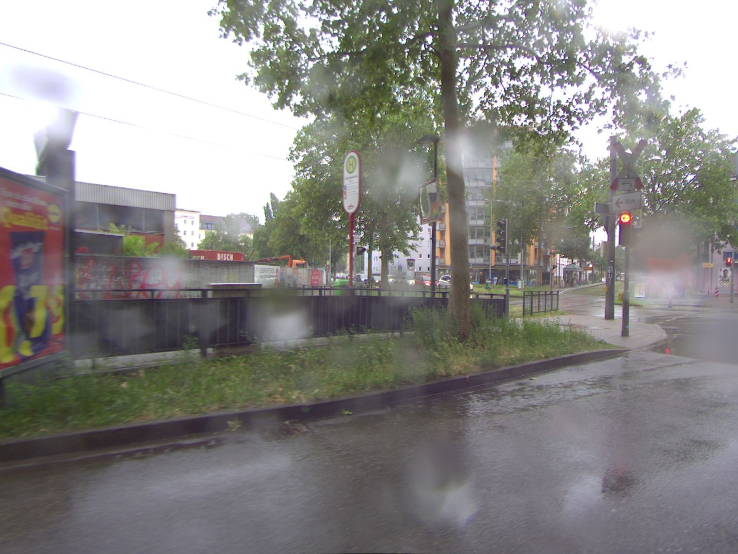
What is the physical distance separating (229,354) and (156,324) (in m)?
1.11

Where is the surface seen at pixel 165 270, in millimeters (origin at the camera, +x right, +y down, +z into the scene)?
(-7487, -221, 16926)

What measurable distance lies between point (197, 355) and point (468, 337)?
4522 mm

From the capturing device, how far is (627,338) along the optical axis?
10910mm

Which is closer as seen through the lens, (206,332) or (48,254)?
(48,254)

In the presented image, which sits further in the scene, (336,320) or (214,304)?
(336,320)

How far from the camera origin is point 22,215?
15.4 feet

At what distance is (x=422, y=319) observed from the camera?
25.5 ft

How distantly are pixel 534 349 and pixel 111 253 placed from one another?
1381cm

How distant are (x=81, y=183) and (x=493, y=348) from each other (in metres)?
19.8

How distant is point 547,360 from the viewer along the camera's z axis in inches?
300

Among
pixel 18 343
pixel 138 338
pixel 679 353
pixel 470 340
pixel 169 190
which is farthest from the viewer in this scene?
pixel 169 190

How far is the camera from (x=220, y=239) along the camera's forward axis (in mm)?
62301

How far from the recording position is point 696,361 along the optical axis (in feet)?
26.0

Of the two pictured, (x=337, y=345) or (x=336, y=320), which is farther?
(x=336, y=320)

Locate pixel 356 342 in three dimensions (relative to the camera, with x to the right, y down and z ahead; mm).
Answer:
(-217, 1118, 8090)

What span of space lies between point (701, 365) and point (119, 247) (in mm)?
16653

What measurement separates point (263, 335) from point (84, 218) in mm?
21167

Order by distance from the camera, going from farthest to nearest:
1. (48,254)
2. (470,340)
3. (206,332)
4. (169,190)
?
(169,190)
(470,340)
(206,332)
(48,254)

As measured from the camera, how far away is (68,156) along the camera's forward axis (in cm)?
576

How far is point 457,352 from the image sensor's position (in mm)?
7275

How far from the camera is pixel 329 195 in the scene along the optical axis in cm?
2819

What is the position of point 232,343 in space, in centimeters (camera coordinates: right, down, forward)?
(-216, 102, 727)
